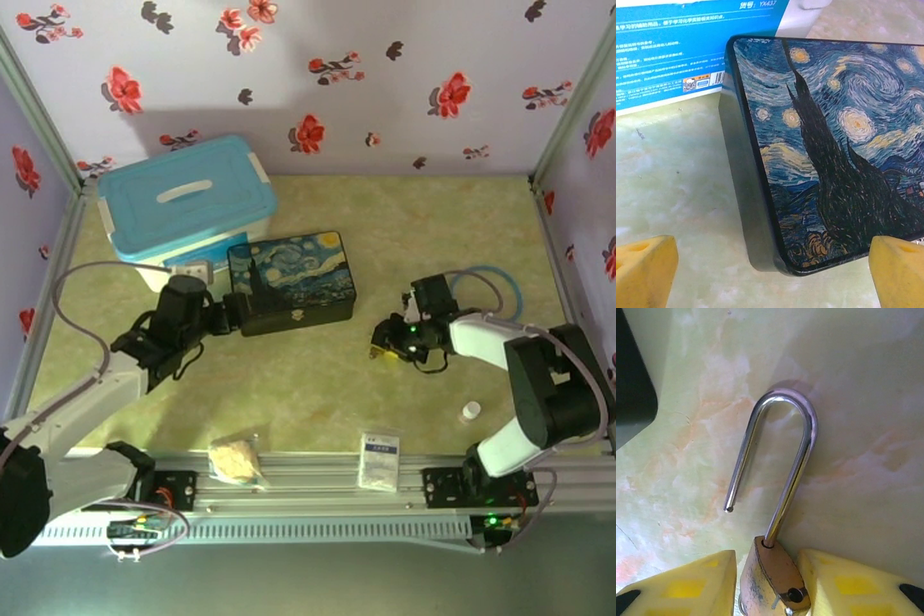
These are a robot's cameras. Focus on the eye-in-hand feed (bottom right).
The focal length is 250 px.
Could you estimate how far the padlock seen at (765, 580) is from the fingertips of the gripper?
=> The fingertips are 1.2 cm from the padlock seen at (765, 580).
